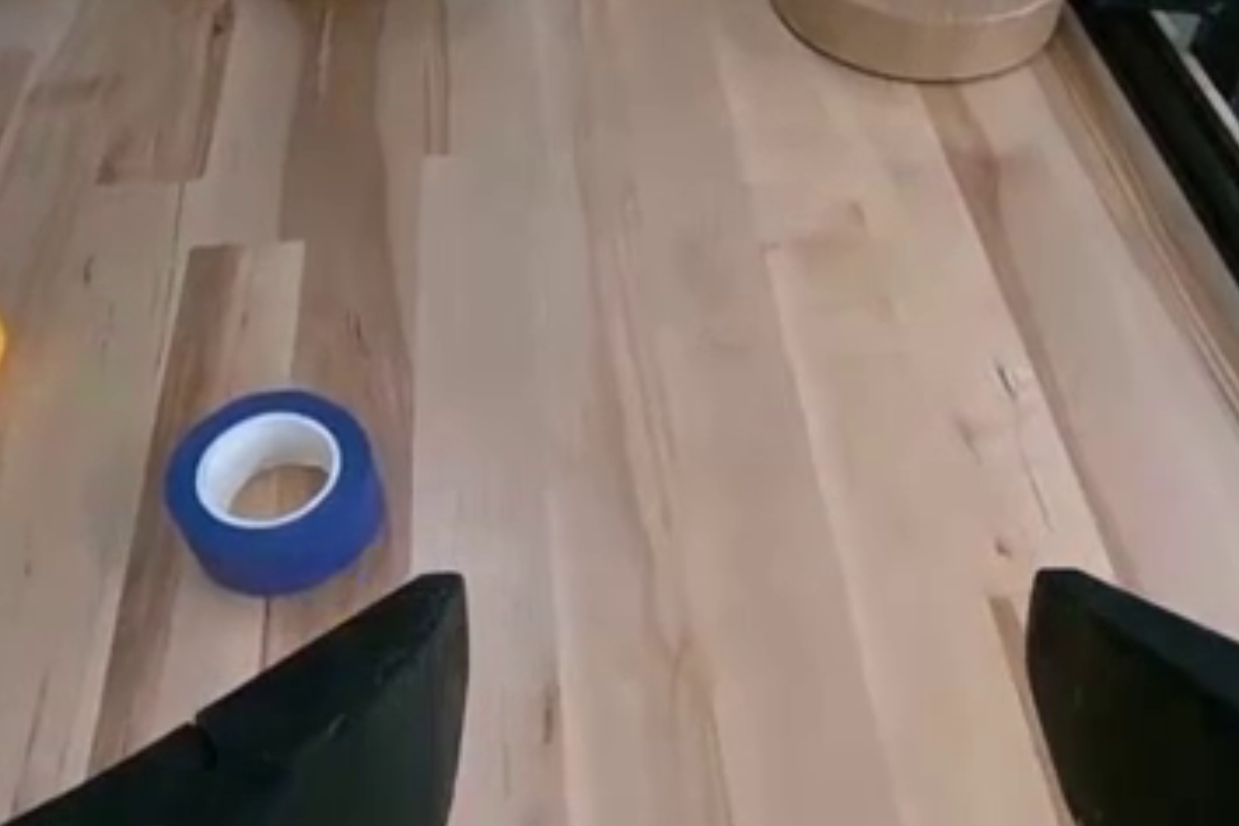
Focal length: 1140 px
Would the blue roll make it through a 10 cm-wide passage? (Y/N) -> Y
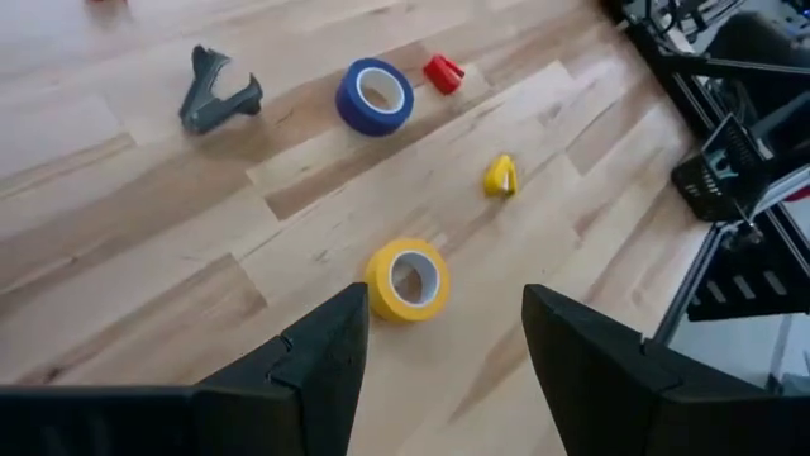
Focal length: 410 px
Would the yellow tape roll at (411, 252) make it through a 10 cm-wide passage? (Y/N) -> Y
